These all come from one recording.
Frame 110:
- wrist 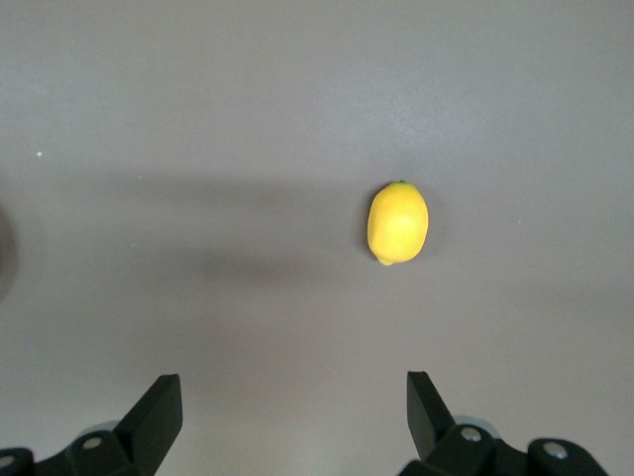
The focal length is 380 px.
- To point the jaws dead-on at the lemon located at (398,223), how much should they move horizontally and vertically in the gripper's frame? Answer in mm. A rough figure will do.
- 90 millimeters to the right, 51 millimeters up
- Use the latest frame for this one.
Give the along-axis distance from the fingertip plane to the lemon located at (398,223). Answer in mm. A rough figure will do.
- 216 millimeters
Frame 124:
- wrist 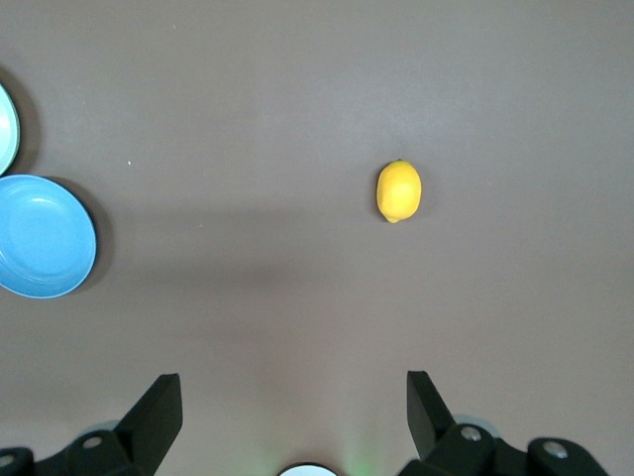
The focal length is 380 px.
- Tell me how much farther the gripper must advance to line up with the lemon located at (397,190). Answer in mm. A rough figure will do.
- 375 millimeters
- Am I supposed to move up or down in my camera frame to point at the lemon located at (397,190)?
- Up
